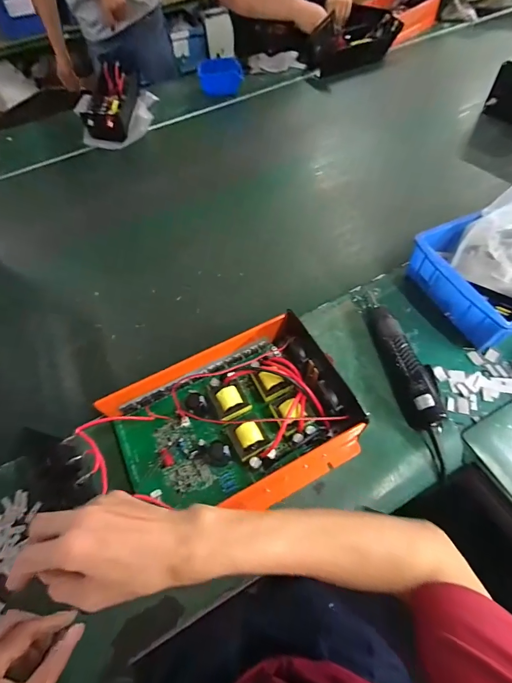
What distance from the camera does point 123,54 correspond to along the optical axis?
49.71 inches

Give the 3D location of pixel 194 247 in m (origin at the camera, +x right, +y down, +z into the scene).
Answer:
(-0.212, -0.325, 1.164)

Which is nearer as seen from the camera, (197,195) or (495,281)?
(495,281)

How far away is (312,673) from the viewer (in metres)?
0.411

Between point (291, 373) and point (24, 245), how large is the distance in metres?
0.729

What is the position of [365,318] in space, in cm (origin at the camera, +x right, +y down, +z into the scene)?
(18.7, -4.0, 57.5)

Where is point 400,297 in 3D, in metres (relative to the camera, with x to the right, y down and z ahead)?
(0.251, -0.076, 0.586)

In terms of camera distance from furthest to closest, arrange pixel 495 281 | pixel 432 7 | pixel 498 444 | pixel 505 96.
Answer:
pixel 432 7 → pixel 505 96 → pixel 495 281 → pixel 498 444

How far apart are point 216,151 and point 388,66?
0.596 meters

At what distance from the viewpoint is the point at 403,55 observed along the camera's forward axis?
3.401 feet

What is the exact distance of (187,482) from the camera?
42.9cm

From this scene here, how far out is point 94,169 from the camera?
2.935 feet

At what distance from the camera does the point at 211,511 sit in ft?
0.956

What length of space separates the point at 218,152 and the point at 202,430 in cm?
95.4

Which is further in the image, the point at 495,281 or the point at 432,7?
the point at 432,7

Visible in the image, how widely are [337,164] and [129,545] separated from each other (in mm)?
1250

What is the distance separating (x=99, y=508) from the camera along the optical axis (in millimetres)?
268

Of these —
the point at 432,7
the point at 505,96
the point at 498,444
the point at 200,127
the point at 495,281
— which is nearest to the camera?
the point at 498,444

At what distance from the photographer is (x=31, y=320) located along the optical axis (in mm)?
809

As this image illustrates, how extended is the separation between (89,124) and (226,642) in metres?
1.160

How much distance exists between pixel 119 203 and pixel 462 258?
0.882 meters

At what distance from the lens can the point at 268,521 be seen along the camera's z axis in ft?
0.975

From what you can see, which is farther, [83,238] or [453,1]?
[453,1]
